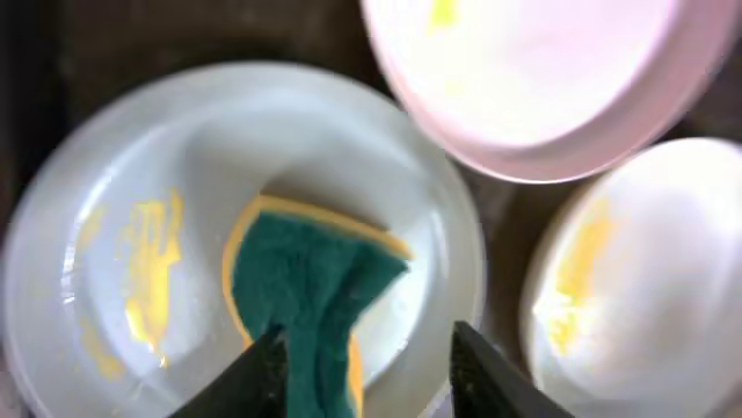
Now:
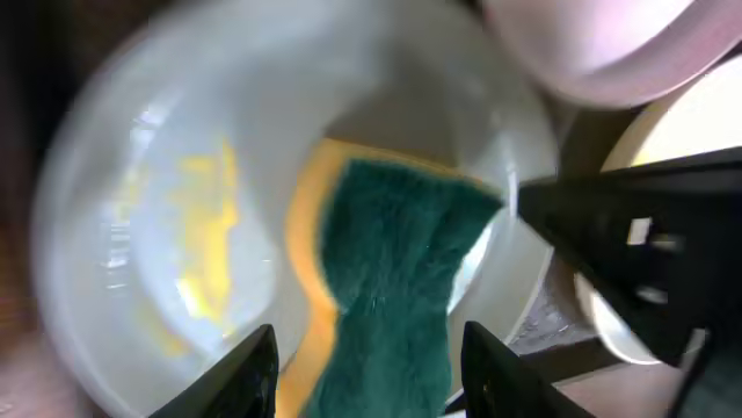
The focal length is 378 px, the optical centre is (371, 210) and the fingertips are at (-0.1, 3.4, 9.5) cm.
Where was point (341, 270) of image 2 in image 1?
[248, 307]
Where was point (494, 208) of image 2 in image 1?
[398, 272]
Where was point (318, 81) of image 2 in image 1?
[259, 147]
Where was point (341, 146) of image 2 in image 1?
[264, 200]
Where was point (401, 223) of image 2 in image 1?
[308, 272]
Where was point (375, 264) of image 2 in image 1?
[280, 305]
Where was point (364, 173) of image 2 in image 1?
[270, 223]
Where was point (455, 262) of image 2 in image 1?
[354, 313]
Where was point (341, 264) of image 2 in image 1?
[247, 301]
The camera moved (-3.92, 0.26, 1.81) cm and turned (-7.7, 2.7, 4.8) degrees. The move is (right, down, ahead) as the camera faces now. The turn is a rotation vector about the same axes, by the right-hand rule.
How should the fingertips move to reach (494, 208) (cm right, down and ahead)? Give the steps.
Match in image 1: (398, 272)
Lens distortion: small
Corrected for the turn = (398, 272) rotated by (7.7, -2.7, -4.8) degrees = (383, 219)
Parallax in x = 383 - 494 = -111 px
Pixels from centre = 383 - 371 = 12 px
Depth = (focal length * move right - pixels from centre * move ahead) / parallax = (378 * (-3.92) - 12 * 1.81) / (-111) = (-1481.76 - 21.72) / (-111) = -1503.48 / (-111) = 13.5 cm
Right of the camera = (x - centre x) * depth / focal length = (494 - 371) * 13.5 / 378 = 4.4 cm
Down from the camera = (y - centre y) * depth / focal length = (208 - 210) * 13.5 / 378 = -0.1 cm
Offset = (right, down, depth) - fingertips = (4.4, -0.1, 13.5) - (-0.1, 3.4, 9.5) = (4.5, -3.5, 4.0) cm
If I closed now, would that point be between the fingertips? no
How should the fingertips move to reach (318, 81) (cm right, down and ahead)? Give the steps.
Match in image 1: (259, 147)
Lens distortion: small
Corrected for the turn = (259, 147) rotated by (7.7, -2.7, -4.8) degrees = (228, 103)
Parallax in x = 228 - 318 = -90 px
Pixels from centre = 228 - 371 = -143 px
Depth = (focal length * move right - pixels from centre * move ahead) / parallax = (378 * (-3.92) - (-143) * 1.81) / (-90) = (-1481.76 - (-258.83)) / (-90) = -1222.93 / (-90) = 13.6 cm
Right of the camera = (x - centre x) * depth / focal length = (318 - 371) * 13.6 / 378 = -1.9 cm
Down from the camera = (y - centre y) * depth / focal length = (81 - 210) * 13.6 / 378 = -4.6 cm
Offset = (right, down, depth) - fingertips = (-1.9, -4.6, 13.6) - (-0.1, 3.4, 9.5) = (-1.8, -8.0, 4.1) cm
If I closed now, would that point be between the fingertips? no
